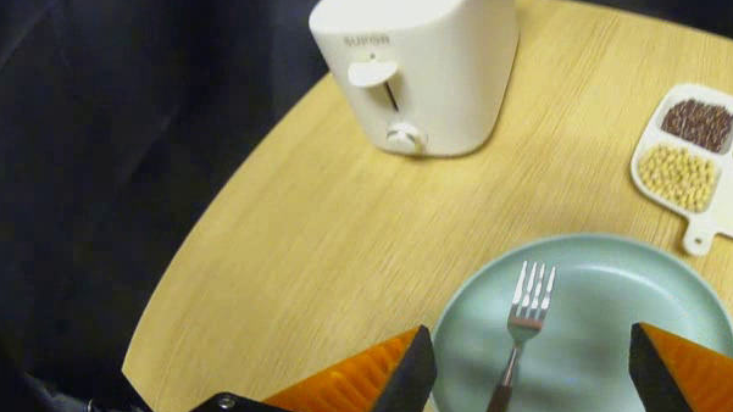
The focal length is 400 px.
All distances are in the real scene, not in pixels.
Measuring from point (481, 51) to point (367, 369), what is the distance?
25.6 centimetres

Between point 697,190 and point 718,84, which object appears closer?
point 697,190

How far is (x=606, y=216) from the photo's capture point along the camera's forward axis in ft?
0.89

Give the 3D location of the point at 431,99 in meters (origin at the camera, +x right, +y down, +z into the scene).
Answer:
(0.045, -0.090, 0.284)

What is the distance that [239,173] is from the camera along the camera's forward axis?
460mm

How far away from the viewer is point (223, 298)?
379 mm

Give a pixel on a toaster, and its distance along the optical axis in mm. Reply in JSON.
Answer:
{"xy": [425, 50], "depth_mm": 240}

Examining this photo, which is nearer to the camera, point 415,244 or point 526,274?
point 526,274

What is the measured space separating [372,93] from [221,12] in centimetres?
59.9

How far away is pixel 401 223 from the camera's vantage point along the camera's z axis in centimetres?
34.3

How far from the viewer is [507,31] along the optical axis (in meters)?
0.34

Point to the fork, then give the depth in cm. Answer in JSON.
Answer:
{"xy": [507, 373], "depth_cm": 23.4}

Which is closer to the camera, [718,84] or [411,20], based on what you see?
[411,20]

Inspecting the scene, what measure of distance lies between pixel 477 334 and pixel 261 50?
2.504ft

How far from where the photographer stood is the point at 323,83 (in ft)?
1.64

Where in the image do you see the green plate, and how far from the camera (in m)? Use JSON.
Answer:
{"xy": [632, 300], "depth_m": 0.224}

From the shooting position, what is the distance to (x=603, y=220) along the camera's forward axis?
0.27 metres

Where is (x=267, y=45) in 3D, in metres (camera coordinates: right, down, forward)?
(-0.239, -0.364, 0.775)

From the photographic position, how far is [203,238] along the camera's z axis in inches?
16.93

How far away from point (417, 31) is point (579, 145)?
0.645ft
